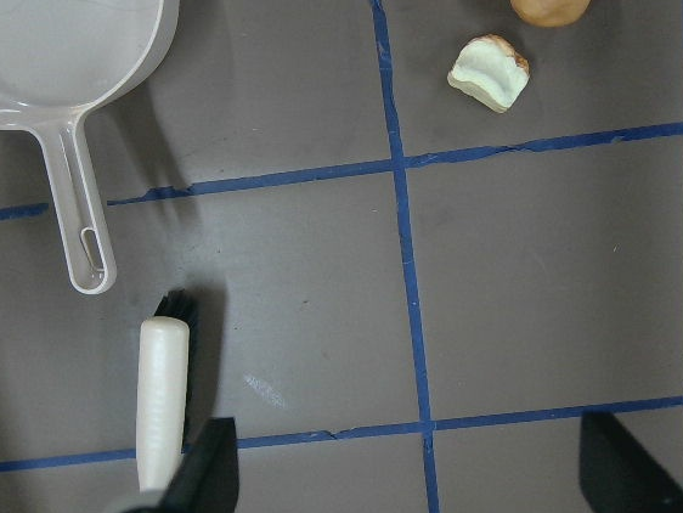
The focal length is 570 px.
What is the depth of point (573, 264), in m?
0.475
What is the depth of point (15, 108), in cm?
46.4
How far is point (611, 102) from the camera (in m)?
0.448
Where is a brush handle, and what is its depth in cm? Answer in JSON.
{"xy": [163, 354], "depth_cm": 44.4}
